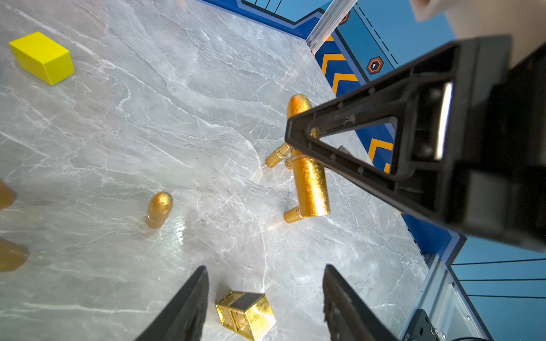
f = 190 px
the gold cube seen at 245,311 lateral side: left
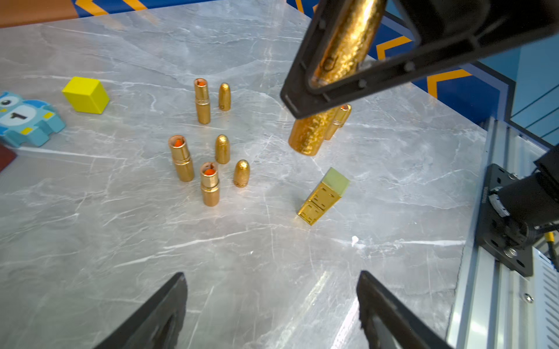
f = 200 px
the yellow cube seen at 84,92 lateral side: left
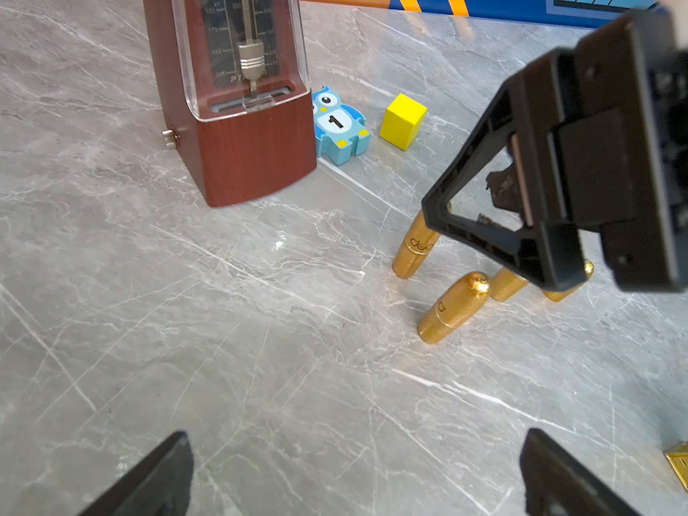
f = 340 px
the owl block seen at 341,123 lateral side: left
